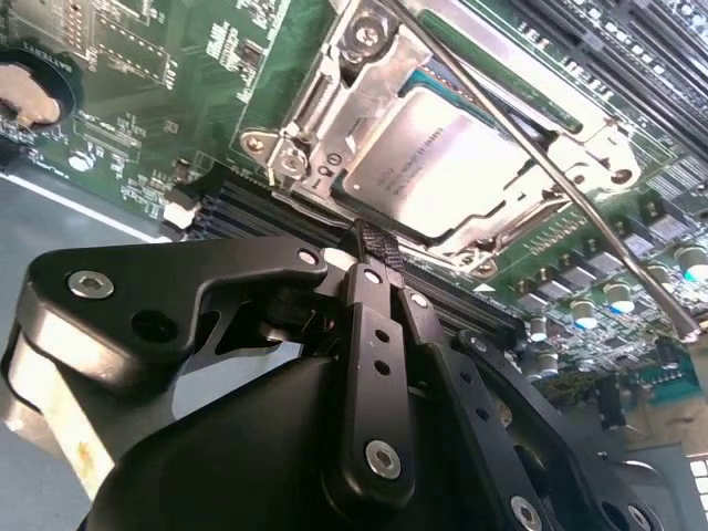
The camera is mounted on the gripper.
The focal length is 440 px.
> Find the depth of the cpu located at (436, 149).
Roughly 11.9 cm
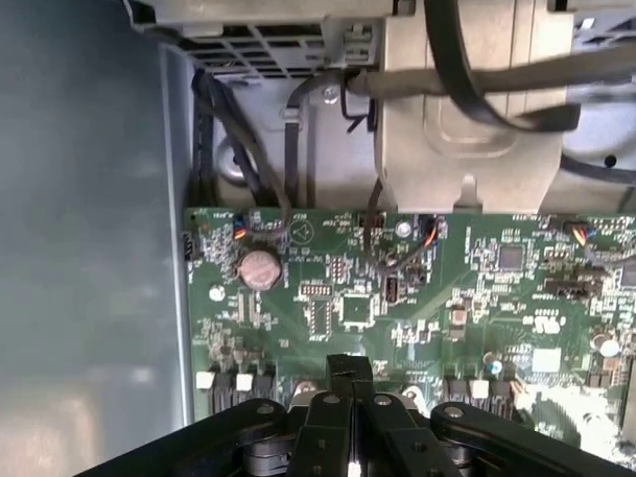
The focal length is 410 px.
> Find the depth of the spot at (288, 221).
Roughly 20.5 cm
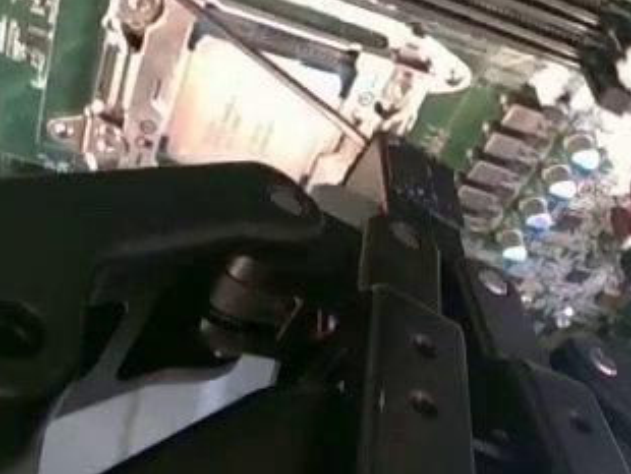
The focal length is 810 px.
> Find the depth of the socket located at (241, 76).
Roughly 20.6 cm
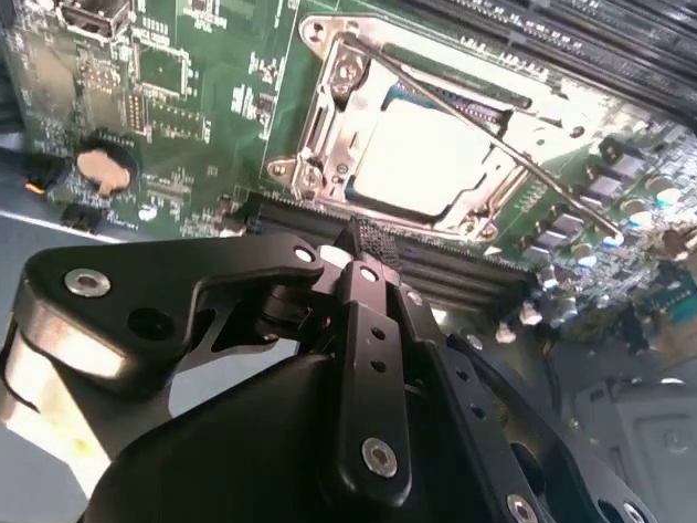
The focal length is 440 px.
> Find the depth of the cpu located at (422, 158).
Roughly 15.3 cm
